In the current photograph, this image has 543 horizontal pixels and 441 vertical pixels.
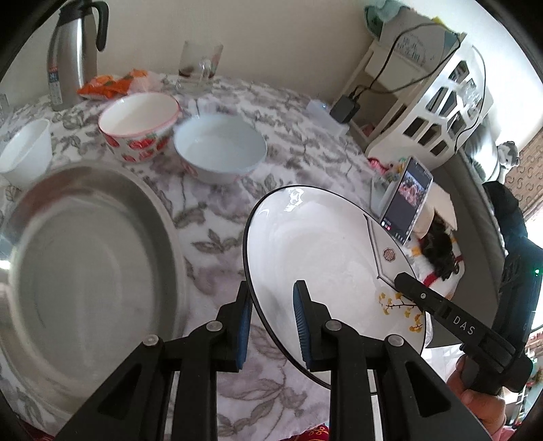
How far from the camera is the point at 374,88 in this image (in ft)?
1.679

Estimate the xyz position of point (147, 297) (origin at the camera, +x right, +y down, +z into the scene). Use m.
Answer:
(-0.101, 0.053, 0.144)

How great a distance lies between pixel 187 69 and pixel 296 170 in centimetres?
29.9

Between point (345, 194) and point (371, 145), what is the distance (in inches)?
8.34

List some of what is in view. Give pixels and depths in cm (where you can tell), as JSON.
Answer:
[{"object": "steel thermos", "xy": [71, 51]}, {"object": "large steel plate", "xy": [78, 251]}, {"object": "orange packet", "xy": [109, 83]}, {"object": "small white bowl", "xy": [24, 149]}, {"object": "glass mug", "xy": [199, 64]}, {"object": "pale blue bowl", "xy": [221, 149], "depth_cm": 25.5}]

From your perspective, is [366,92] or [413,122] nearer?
[413,122]

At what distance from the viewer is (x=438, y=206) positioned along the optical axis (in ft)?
1.344

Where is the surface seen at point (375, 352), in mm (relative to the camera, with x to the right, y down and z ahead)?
(40, 46, 64)

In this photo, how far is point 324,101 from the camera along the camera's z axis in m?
0.566

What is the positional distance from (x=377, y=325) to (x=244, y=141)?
26.2 cm

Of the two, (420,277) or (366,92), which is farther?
(366,92)

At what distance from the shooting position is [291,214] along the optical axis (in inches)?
6.63

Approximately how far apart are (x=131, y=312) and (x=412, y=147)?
26.95 inches

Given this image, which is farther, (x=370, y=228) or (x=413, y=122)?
(x=413, y=122)

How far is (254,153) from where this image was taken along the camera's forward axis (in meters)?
0.250

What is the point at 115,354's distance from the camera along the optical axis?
0.109 metres

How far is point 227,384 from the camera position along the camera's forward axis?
156 mm

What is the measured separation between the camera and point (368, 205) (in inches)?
13.91
